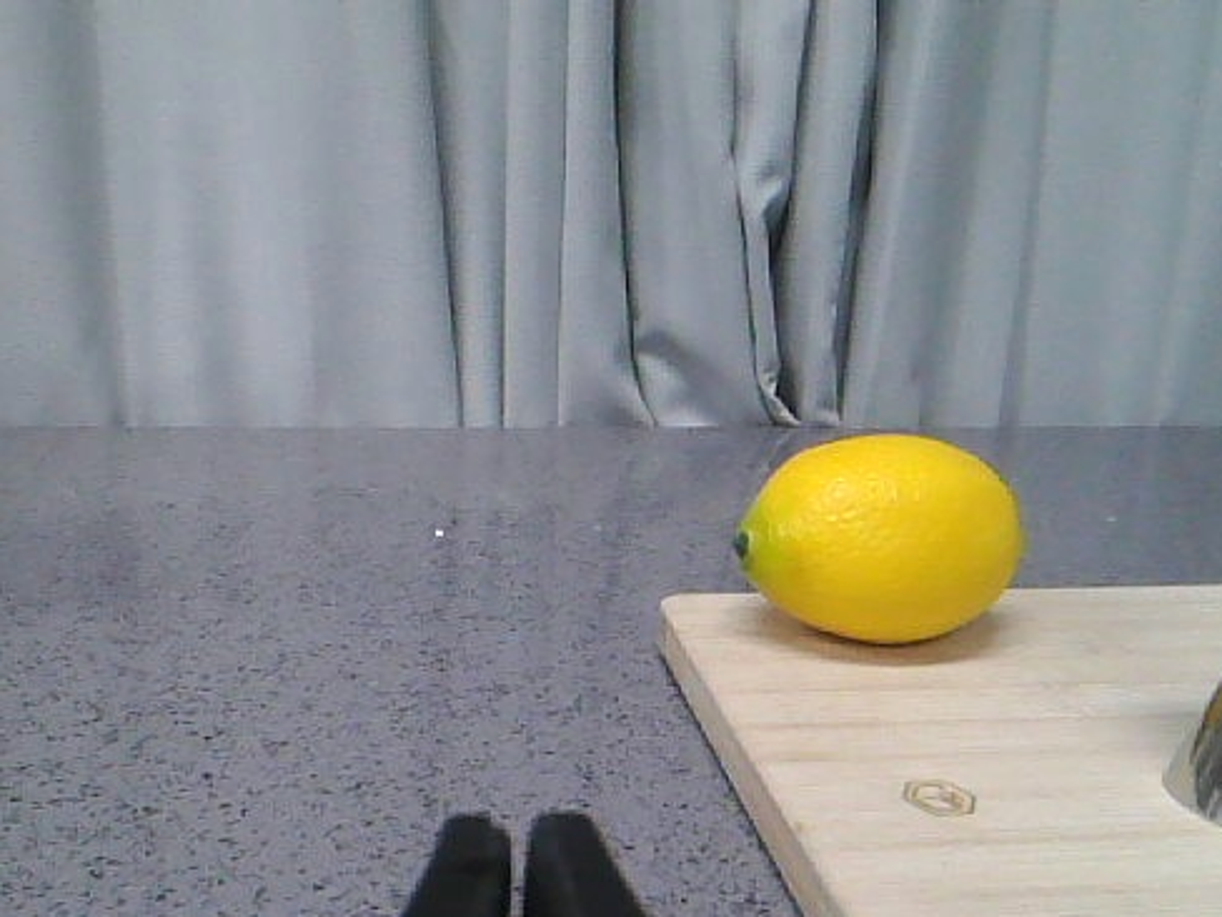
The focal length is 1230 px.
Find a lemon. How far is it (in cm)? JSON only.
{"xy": [877, 537], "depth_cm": 35.4}
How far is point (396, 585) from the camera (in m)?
0.48
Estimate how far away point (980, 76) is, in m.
0.71
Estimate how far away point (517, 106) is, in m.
0.67
